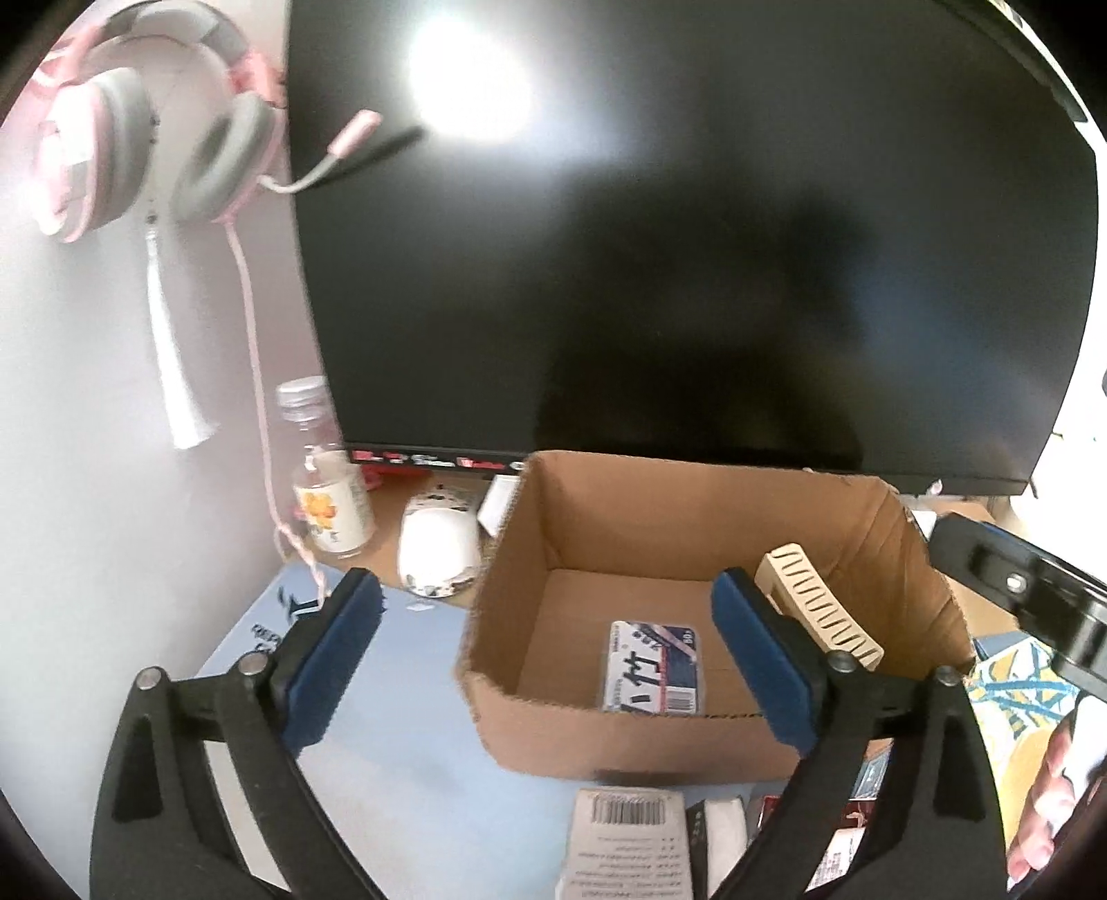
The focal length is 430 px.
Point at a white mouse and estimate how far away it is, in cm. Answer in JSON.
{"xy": [440, 536], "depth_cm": 29.5}
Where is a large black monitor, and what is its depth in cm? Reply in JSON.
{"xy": [766, 232], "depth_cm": 16.1}
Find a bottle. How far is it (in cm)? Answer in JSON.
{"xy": [328, 485], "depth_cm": 27.3}
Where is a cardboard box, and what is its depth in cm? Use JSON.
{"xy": [601, 538], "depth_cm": 27.0}
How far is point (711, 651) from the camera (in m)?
0.232
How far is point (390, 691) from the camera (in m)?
0.216
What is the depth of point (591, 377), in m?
0.219
